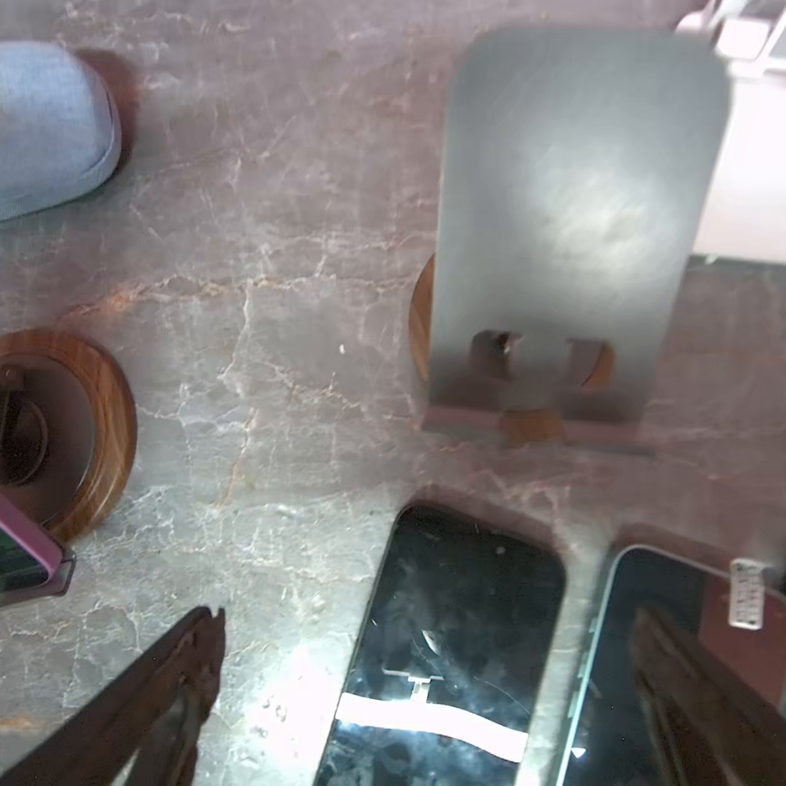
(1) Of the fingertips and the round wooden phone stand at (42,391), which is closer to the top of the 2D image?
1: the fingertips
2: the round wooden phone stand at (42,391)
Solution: 2: the round wooden phone stand at (42,391)
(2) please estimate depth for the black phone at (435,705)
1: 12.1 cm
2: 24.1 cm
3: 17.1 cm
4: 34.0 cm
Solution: 3: 17.1 cm
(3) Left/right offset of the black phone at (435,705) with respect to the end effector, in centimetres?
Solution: 0.9 cm right.
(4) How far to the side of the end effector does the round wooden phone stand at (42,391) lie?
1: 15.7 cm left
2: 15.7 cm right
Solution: 1: 15.7 cm left
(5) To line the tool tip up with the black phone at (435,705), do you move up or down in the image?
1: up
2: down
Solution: 2: down
